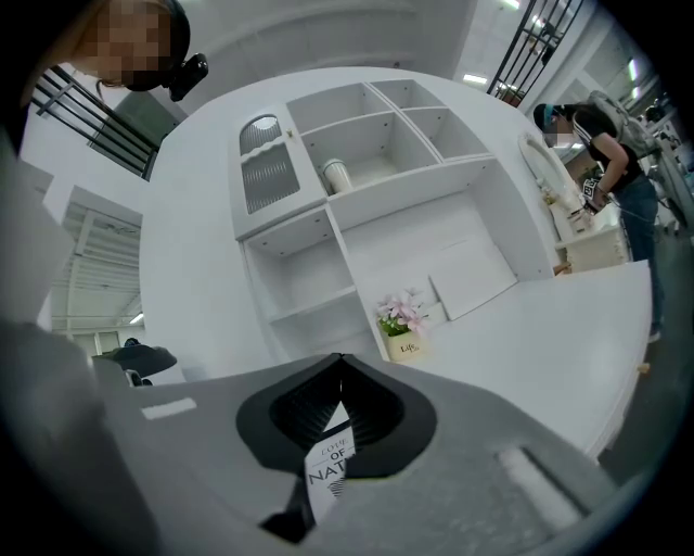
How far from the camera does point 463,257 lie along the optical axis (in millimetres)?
608

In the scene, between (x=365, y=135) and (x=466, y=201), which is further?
(x=466, y=201)

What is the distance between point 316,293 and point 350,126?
66.8cm

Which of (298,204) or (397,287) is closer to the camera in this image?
(298,204)

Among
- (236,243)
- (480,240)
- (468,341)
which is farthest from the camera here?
(236,243)

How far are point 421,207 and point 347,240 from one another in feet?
1.195

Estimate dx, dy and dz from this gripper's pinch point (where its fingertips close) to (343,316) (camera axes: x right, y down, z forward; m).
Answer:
(0.000, 0.107, 0.512)

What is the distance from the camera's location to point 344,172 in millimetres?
506

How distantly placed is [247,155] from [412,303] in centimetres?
75.0

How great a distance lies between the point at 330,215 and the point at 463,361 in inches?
27.65

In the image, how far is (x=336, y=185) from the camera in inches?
19.68

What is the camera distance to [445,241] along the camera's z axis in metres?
0.631

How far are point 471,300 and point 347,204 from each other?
58.8cm

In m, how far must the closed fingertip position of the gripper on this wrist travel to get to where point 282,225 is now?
0.418

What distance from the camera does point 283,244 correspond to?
54.8 cm

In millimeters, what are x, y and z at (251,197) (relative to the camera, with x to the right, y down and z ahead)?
(-297, -246, 447)

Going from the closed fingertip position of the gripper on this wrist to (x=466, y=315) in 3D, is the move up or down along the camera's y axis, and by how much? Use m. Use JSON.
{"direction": "down", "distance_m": 0.102}

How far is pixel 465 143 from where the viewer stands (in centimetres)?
49.4

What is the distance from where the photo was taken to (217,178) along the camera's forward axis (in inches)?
31.16

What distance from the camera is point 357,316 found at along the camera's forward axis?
61.3 cm

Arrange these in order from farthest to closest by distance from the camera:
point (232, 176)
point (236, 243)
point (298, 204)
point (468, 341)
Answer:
point (236, 243) → point (468, 341) → point (232, 176) → point (298, 204)

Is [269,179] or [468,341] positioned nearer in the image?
[269,179]

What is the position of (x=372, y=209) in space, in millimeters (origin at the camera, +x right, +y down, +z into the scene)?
(100, -242, 570)

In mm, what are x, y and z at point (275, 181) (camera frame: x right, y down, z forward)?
(-214, -289, 445)

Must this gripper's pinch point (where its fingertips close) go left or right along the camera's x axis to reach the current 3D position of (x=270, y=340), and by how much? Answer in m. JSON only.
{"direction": "left", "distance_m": 0.192}

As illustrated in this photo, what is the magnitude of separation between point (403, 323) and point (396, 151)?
0.708m

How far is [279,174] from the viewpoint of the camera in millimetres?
449
